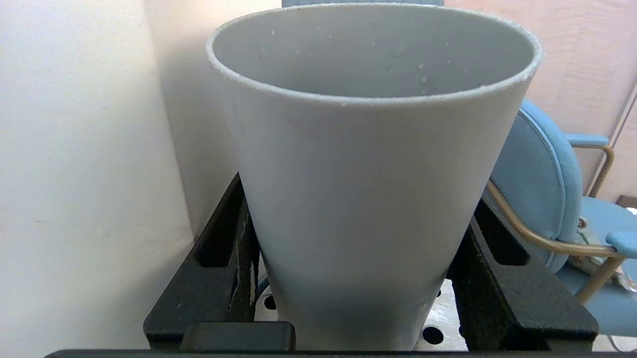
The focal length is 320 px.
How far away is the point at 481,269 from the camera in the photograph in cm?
8.0

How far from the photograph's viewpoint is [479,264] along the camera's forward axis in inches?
3.20

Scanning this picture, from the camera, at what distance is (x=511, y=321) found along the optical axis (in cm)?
6.6

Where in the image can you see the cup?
(368, 189)
